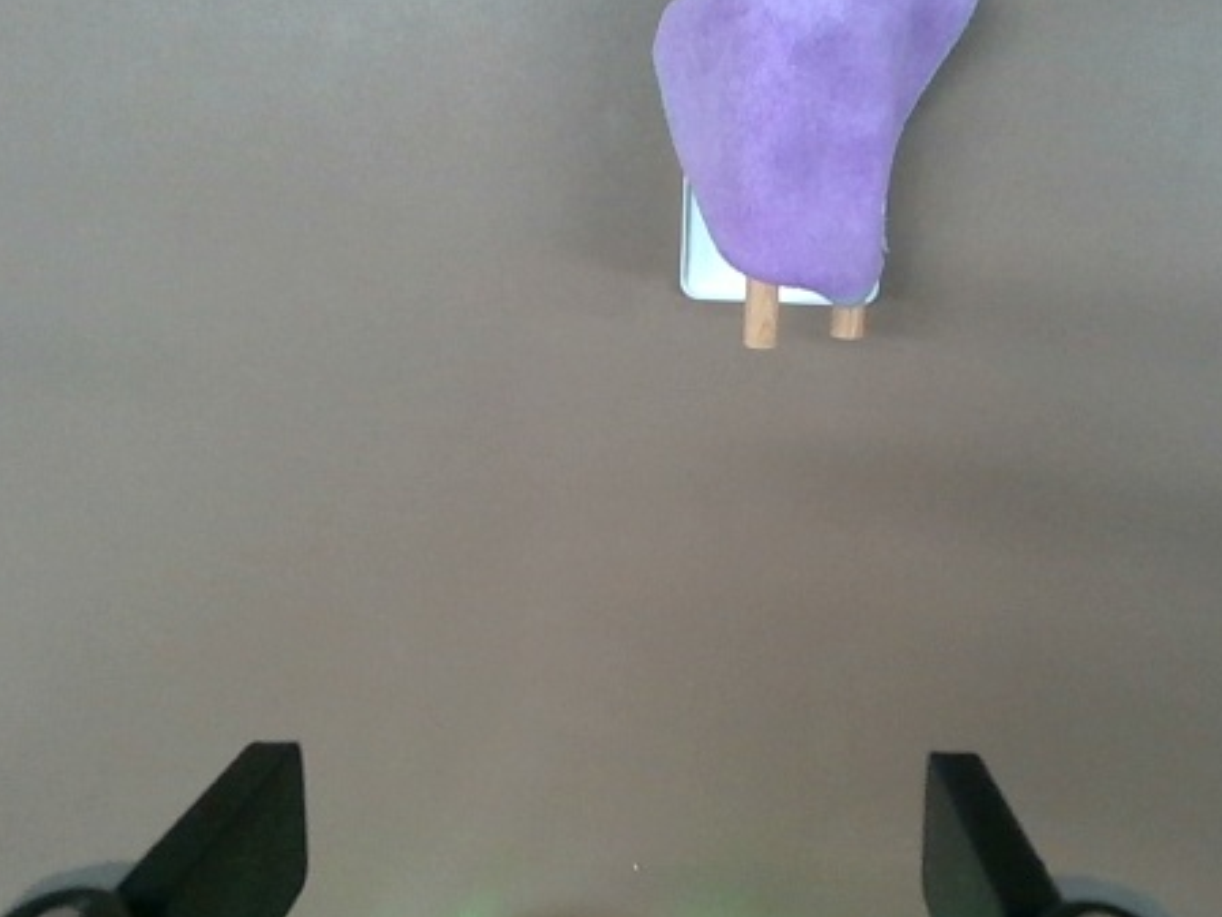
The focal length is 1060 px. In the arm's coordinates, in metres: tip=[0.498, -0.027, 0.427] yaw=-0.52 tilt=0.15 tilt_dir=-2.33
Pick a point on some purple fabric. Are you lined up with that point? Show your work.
Purple fabric: at (798, 50)
Going straight down, the gripper lands at: (692, 345)
Gap right in the image ≈ 0.048 m
Gap up in the image ≈ 0.140 m
Image right, in the arm's axes = (cos(yaw), sin(yaw)) = (cos(-0.52), sin(-0.52)) = (0.868, -0.497)
Image up, in the arm's axes = (-sin(yaw), cos(yaw)) = (0.497, 0.868)
Move = gap right * image right + gap up * image up = 0.048 * (0.868, -0.497) + 0.140 * (0.497, 0.868) = (0.111, 0.098) m
New position = tip + move = (0.498, -0.027) + (0.111, 0.098) = (0.609, 0.071) m
Length of the move = sqrt(0.111^2 + 0.098^2) = 0.148 m
Lined up (within 0.02 m)? 0.148 >= 0.02, so no
